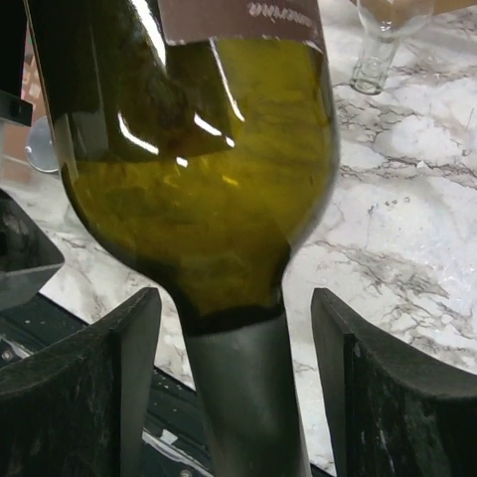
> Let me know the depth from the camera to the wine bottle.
Depth: 89 mm.
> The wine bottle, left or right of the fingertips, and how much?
8 mm to the left, roughly.
